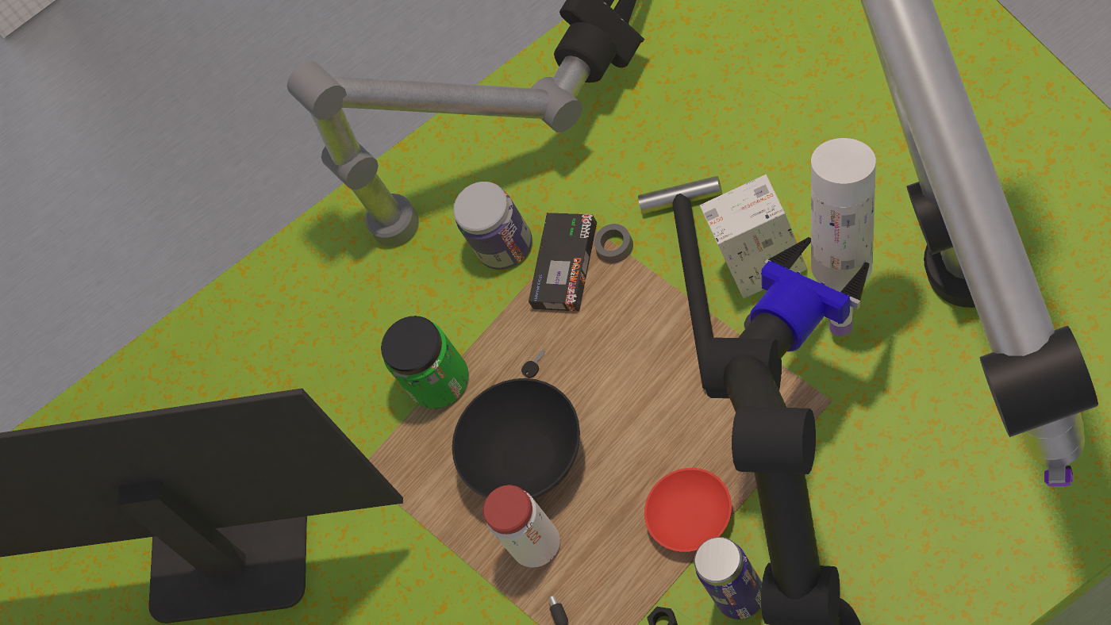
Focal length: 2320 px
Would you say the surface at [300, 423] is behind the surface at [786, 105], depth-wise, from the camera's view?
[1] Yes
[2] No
2

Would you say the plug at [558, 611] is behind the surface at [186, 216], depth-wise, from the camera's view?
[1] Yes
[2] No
2

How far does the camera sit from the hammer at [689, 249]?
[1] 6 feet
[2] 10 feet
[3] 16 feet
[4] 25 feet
2

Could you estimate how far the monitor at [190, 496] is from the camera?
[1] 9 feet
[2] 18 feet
1

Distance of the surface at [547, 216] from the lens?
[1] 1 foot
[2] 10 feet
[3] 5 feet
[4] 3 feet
2

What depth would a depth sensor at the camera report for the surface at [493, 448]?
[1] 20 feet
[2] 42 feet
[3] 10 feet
3

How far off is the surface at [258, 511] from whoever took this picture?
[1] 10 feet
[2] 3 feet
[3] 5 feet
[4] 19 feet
1

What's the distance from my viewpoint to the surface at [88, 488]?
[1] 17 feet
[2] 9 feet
2

